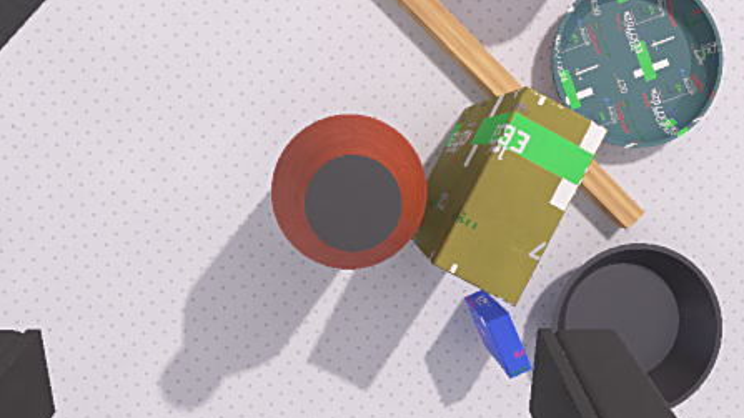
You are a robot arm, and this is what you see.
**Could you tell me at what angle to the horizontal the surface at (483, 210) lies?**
0 degrees.

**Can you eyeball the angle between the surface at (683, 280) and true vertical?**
31 degrees.

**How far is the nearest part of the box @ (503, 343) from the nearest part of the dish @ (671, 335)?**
2.2 centimeters.

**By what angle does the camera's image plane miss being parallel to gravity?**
84 degrees.

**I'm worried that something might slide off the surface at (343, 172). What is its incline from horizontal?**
0 degrees.

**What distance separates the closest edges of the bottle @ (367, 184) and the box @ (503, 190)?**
1.4 centimeters.

